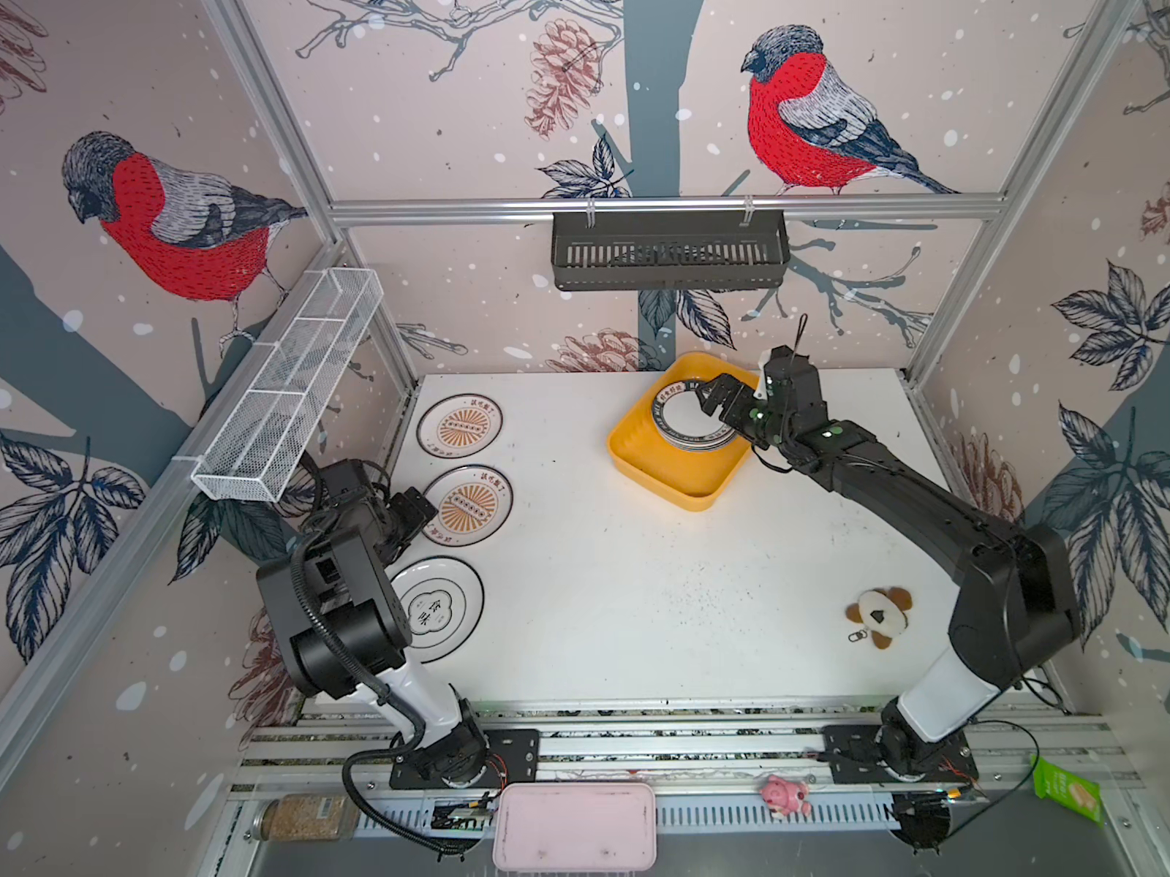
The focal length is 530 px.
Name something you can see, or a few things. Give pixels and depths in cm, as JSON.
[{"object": "white wire mesh shelf", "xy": [290, 373], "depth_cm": 80.8}, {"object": "black hanging wire basket", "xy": [589, 251], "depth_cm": 95.1}, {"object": "pink pig toy", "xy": [784, 798], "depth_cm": 69.0}, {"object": "brown white plush toy", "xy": [882, 612], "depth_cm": 84.4}, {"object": "green snack packet", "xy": [1085, 796], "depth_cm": 70.3}]
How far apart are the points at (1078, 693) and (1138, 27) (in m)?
0.955
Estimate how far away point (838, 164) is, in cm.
91.5
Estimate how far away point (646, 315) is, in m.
1.152
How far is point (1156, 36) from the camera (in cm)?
68.0
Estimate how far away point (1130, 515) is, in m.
0.713
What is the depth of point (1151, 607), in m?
0.686
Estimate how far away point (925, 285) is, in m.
1.084
